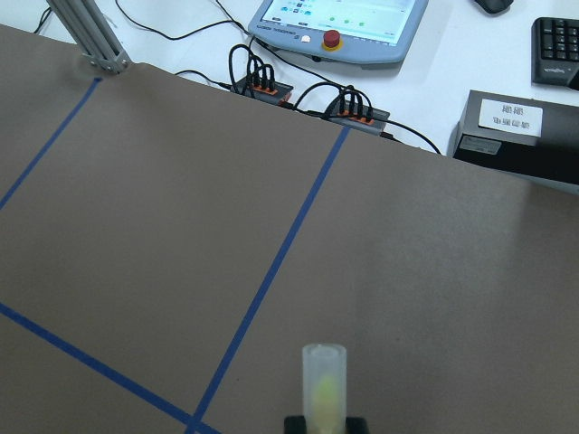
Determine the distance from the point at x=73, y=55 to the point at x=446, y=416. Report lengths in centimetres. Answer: 75.2 cm
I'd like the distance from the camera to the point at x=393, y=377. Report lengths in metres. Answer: 0.422 m
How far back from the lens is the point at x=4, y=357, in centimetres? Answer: 48.6 cm
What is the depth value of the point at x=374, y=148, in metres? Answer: 0.542 m
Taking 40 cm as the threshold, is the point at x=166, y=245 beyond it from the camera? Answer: yes
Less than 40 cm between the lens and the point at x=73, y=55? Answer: no
